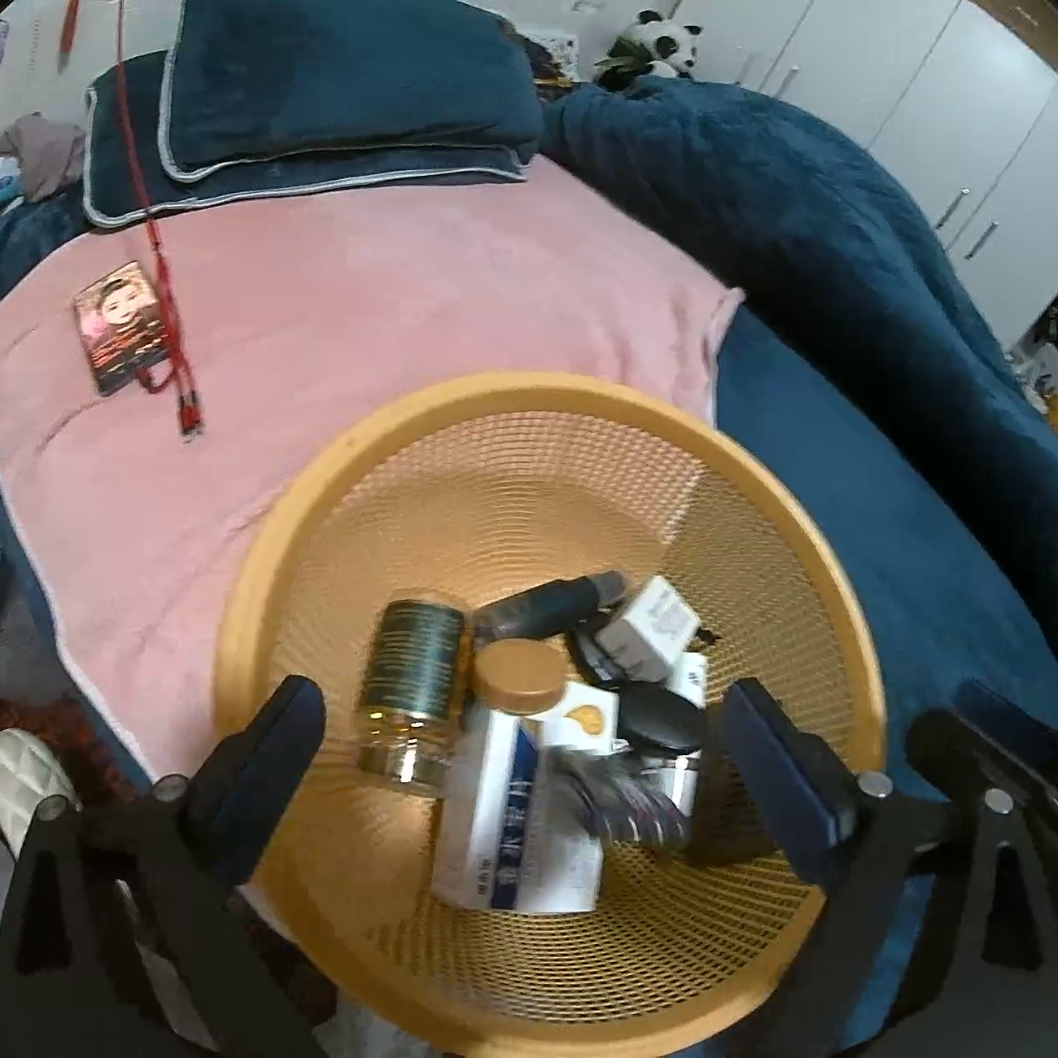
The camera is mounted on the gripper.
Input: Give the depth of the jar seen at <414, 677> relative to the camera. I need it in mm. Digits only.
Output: 189
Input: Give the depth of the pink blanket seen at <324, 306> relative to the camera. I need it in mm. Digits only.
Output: 335
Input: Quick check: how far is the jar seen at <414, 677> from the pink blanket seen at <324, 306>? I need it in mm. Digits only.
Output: 302
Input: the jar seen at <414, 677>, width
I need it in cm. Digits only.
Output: 4.0
